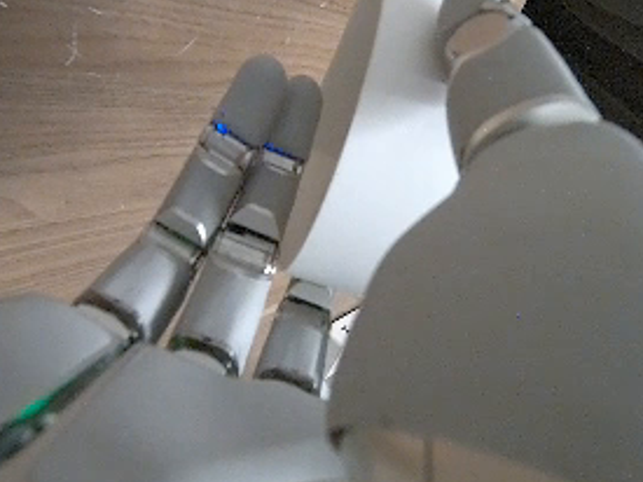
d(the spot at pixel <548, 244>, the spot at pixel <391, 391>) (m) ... 0.025
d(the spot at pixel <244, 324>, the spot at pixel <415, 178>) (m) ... 0.049
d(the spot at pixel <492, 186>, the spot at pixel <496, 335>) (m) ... 0.022
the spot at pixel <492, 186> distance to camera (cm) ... 7.1
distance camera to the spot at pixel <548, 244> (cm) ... 6.1
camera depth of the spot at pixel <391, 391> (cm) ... 6.1
